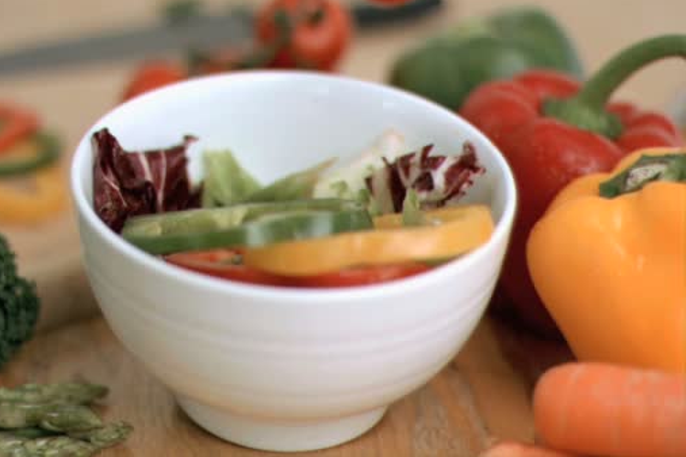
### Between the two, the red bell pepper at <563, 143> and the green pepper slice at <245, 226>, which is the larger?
red bell pepper

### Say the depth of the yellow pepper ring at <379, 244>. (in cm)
50.0

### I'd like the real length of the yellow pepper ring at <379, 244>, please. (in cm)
7.3

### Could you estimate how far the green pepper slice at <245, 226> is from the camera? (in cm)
50.3

